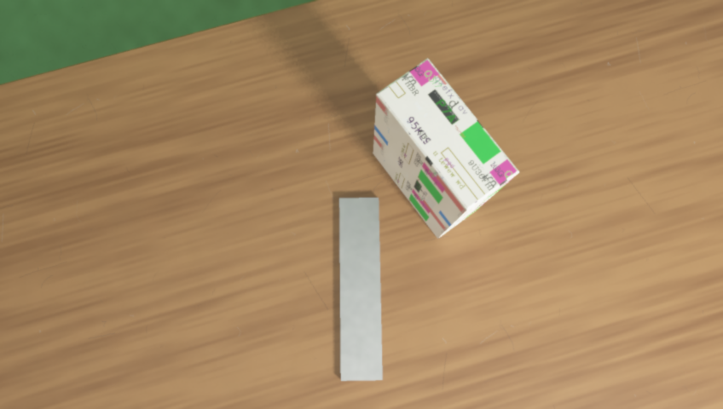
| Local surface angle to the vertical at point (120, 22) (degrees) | 0 |
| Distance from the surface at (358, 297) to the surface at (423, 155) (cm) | 11.7 |
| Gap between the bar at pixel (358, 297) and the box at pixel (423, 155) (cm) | 1.4 |
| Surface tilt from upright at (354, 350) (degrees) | 90 |
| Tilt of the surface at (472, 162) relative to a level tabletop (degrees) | 0 |
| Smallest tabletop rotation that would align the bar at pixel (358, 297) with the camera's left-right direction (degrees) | 89 |
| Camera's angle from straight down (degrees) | 11 |
